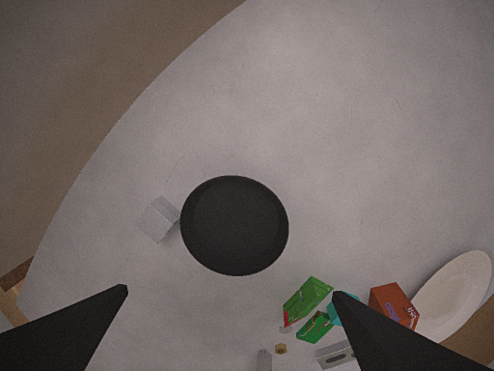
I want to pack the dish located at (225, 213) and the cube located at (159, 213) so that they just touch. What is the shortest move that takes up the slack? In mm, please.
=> 6
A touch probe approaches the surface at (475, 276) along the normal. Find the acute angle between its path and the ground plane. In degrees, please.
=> 74
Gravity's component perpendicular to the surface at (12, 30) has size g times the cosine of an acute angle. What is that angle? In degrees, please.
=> 90
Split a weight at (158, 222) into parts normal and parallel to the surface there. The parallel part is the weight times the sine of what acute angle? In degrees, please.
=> 0
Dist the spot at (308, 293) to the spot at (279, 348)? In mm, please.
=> 139
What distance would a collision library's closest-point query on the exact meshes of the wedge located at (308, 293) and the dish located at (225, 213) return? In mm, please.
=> 66
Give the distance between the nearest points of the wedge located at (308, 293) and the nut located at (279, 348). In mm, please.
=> 73
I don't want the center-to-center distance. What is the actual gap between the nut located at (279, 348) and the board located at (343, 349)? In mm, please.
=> 52
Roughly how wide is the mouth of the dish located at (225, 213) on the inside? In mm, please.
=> 120
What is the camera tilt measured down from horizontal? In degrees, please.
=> 76
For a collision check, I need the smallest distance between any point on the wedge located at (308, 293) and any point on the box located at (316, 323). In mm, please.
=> 7
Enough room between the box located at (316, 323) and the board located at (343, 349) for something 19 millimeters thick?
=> yes
